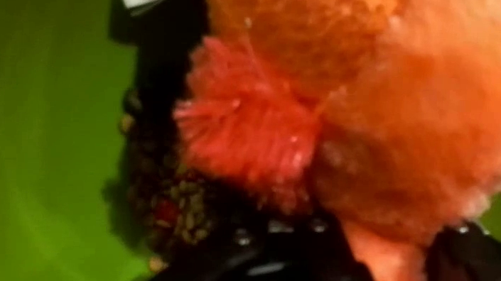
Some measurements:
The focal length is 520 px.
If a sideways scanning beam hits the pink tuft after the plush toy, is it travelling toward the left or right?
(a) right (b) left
b
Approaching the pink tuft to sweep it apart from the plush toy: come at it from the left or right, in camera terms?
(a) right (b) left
a
